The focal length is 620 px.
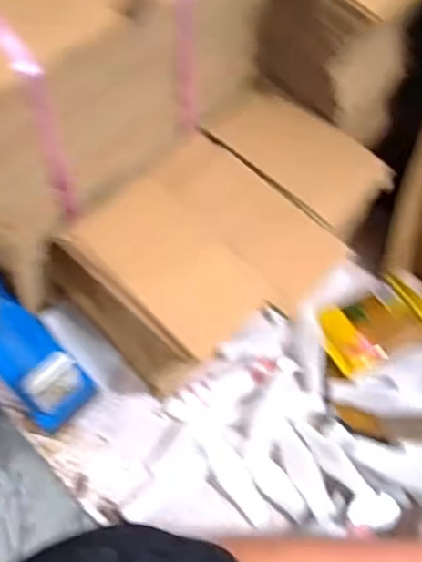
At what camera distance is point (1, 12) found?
0.387 meters

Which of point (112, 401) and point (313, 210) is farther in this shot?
point (112, 401)

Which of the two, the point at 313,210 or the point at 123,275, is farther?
the point at 313,210

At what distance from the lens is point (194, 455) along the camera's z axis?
0.559m

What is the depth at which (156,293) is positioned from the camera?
46.0cm

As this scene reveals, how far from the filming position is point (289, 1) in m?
0.479

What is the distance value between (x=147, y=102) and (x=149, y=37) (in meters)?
0.060

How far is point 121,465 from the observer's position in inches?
22.41

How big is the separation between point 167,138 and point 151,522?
0.334 metres

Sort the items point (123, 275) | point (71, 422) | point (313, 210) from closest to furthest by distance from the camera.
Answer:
point (123, 275)
point (313, 210)
point (71, 422)

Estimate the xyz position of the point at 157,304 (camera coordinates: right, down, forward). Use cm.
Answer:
(-4.0, 1.7, 45.6)

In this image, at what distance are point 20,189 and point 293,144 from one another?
0.241 m

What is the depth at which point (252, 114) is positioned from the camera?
1.816ft

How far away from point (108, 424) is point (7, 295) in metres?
0.156

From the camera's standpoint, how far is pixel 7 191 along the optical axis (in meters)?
0.441

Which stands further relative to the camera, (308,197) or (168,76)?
(308,197)

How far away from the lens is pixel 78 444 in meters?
0.572

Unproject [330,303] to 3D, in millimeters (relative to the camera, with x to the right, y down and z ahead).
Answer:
(116, 22, 623)

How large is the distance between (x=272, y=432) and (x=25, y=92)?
369 mm

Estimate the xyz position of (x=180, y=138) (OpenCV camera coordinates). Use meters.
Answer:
(-0.027, -0.127, 0.543)

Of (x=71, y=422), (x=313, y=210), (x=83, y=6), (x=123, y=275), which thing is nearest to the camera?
(x=83, y=6)

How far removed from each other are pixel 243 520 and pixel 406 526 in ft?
0.458

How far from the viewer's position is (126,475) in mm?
565
